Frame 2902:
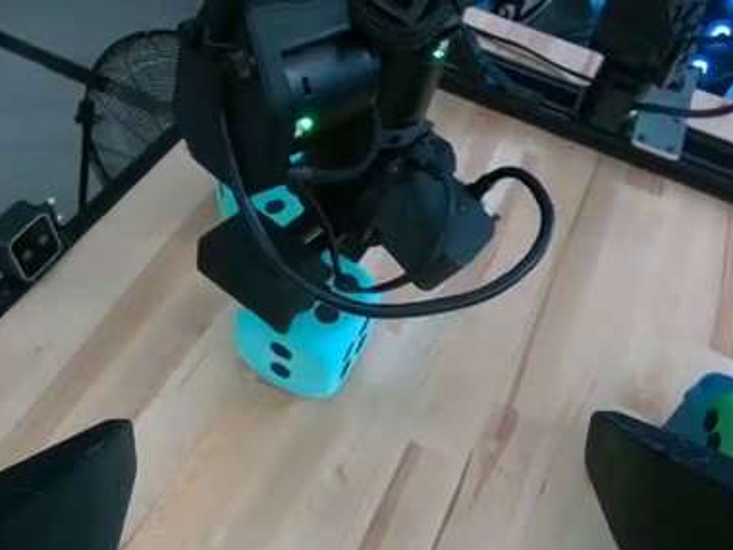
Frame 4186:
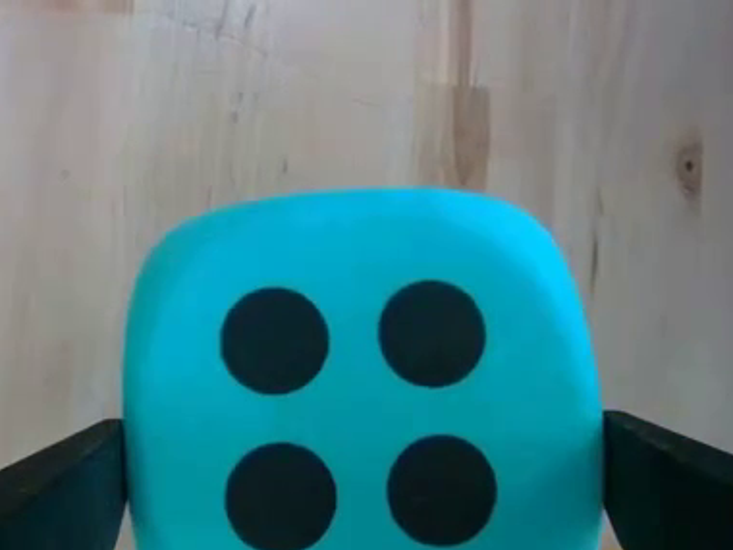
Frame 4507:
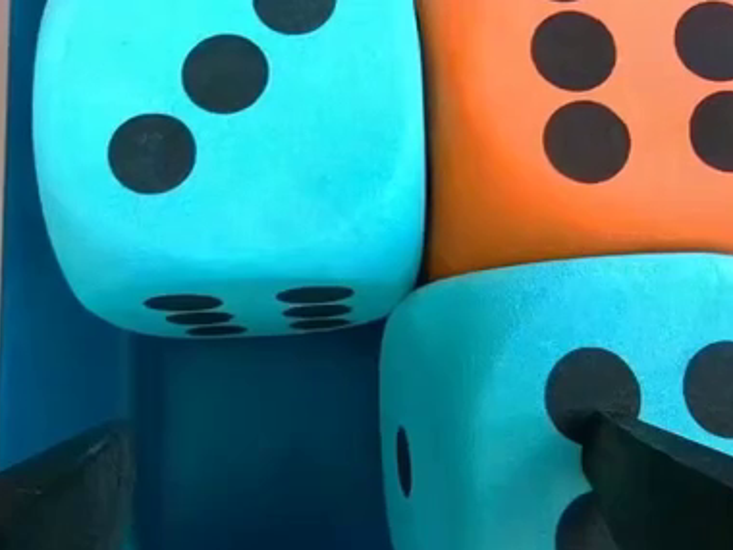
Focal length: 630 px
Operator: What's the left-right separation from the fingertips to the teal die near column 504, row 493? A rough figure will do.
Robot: Probably 2 cm right.
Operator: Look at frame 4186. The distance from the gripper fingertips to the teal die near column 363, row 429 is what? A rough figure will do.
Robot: 1 cm in a straight line.
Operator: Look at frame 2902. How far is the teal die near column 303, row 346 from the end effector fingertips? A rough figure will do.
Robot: That's about 30 cm.
